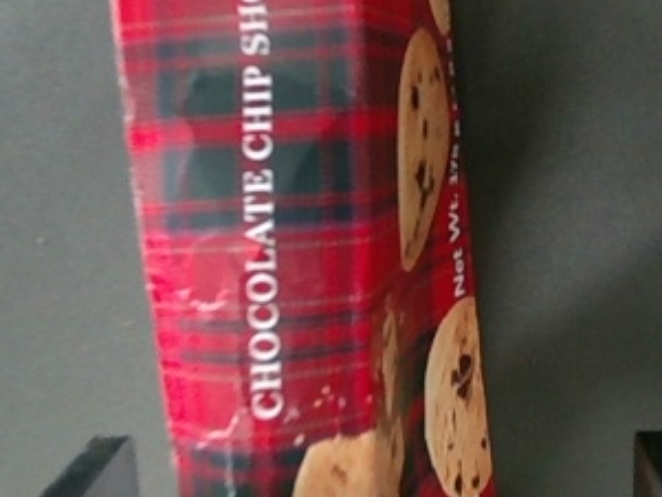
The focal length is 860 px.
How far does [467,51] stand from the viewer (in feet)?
0.660

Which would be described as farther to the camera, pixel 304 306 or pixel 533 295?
pixel 533 295

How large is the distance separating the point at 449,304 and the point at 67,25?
12.2 cm

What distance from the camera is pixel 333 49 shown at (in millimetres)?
126

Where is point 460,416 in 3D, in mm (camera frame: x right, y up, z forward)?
(30, -38, 196)

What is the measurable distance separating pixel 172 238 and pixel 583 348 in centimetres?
11.4

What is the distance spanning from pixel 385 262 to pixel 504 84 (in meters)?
0.078

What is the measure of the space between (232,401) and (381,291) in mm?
29

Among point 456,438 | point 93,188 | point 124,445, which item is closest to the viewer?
point 124,445

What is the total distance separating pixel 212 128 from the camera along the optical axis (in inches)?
5.10

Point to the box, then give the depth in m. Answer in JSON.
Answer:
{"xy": [309, 218], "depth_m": 0.128}

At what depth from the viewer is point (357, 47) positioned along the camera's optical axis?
0.413ft

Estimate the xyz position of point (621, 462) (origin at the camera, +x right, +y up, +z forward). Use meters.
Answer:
(0.070, -0.052, 0.205)

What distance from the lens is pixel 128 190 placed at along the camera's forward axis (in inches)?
8.89

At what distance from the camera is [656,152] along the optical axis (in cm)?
19.3

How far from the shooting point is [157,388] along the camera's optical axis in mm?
231

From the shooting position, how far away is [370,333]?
0.442 ft

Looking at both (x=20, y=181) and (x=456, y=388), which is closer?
(x=456, y=388)
